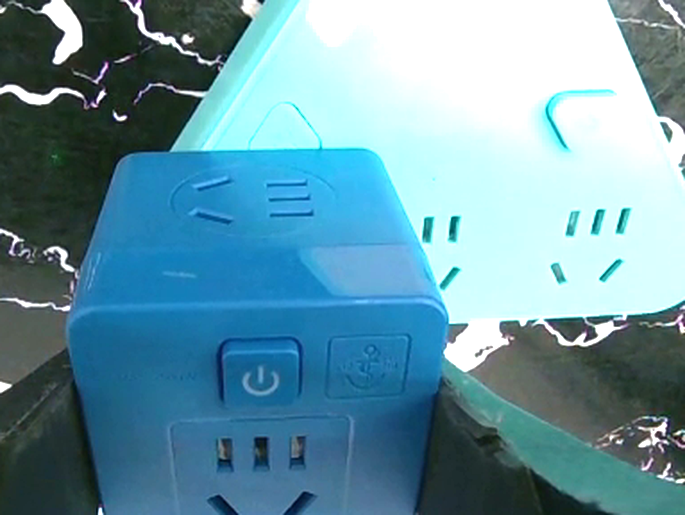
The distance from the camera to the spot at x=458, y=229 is 6.7 inches.
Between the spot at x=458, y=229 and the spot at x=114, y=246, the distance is 3.4 inches.
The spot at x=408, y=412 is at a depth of 4.6 inches.
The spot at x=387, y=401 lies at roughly 4.5 inches from the camera.
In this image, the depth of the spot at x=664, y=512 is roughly 2.5 inches.
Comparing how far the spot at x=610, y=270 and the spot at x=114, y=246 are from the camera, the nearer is the spot at x=114, y=246.
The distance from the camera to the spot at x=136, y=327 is 4.0 inches.
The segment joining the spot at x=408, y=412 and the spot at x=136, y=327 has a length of 1.8 inches.
